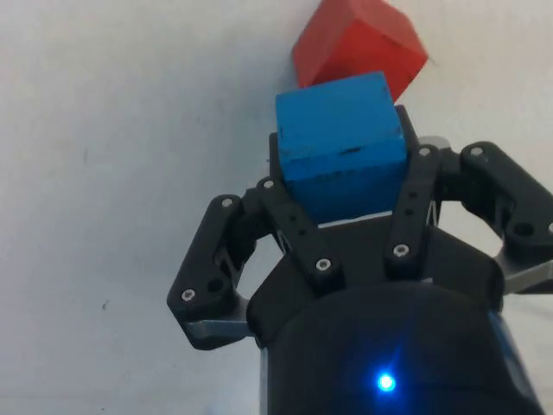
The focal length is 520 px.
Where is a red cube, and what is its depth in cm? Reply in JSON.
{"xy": [352, 38], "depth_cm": 25.5}
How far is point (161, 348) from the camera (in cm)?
53.8
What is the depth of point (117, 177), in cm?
37.1
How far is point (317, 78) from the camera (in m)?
0.270
